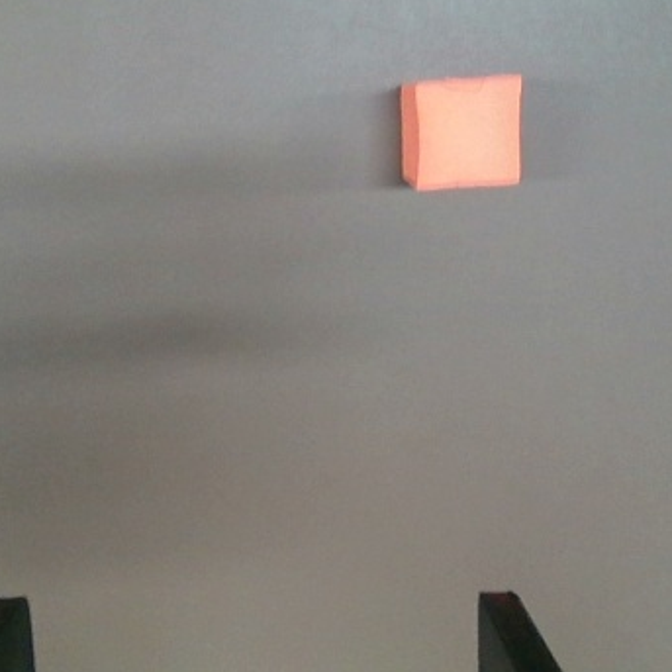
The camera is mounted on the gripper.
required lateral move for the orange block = right
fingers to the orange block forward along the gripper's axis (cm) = 29.6
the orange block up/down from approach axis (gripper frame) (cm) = up by 14.2
